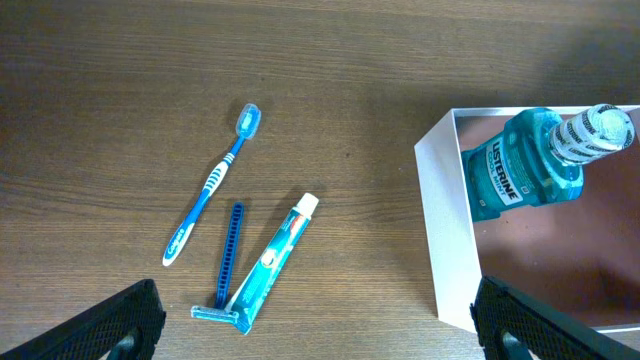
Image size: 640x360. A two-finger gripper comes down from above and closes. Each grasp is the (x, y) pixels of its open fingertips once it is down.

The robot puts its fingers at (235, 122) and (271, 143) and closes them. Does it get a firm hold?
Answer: No

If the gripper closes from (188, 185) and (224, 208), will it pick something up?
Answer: Yes

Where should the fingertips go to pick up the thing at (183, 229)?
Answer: [[201, 177], [229, 191]]

